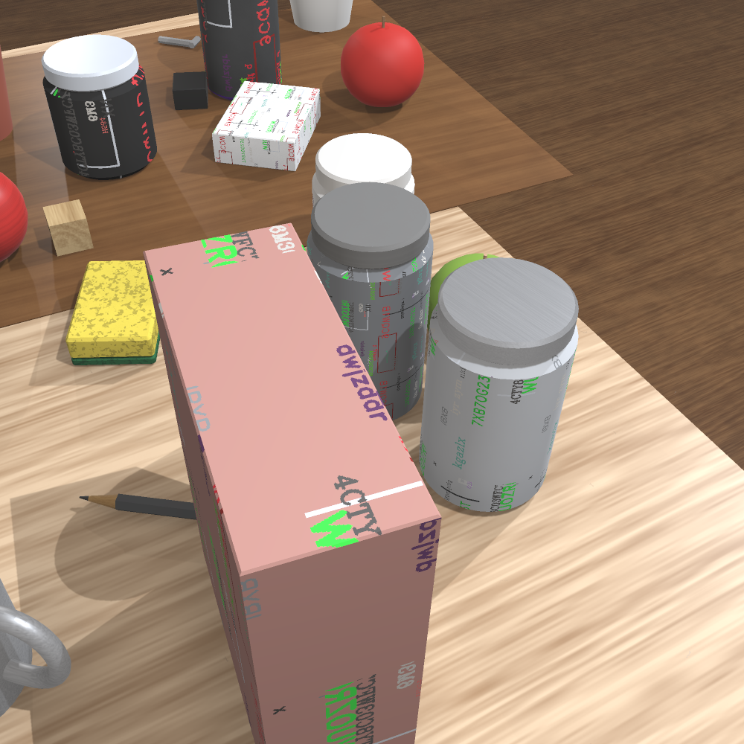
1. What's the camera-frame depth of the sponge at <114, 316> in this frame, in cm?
59.8 centimetres
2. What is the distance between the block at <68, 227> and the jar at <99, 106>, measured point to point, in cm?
10.9 centimetres
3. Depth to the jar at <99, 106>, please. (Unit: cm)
70.8 centimetres
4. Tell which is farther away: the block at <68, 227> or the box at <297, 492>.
the block
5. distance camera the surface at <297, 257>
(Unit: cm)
34.7 centimetres
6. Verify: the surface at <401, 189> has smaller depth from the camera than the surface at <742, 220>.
yes
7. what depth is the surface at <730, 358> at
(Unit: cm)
194.9 centimetres
